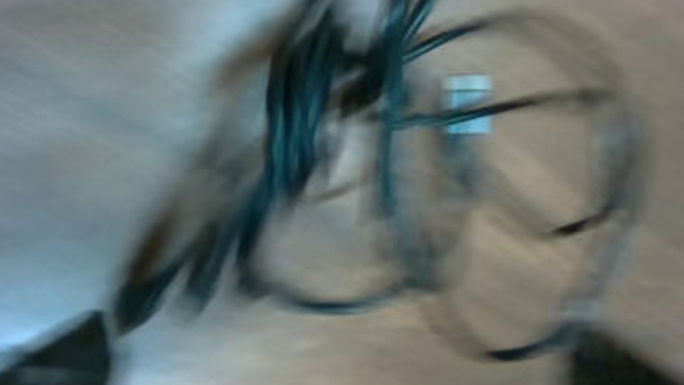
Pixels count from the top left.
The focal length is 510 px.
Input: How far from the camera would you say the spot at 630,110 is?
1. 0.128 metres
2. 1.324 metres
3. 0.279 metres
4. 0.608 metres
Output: 3. 0.279 metres
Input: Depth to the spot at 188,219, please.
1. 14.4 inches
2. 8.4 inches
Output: 2. 8.4 inches
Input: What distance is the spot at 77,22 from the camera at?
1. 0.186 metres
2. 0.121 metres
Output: 1. 0.186 metres
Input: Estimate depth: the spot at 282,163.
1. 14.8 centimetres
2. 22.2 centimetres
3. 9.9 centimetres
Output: 2. 22.2 centimetres
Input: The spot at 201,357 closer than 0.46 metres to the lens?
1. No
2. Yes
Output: 2. Yes
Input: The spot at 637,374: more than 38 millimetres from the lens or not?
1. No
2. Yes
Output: 2. Yes
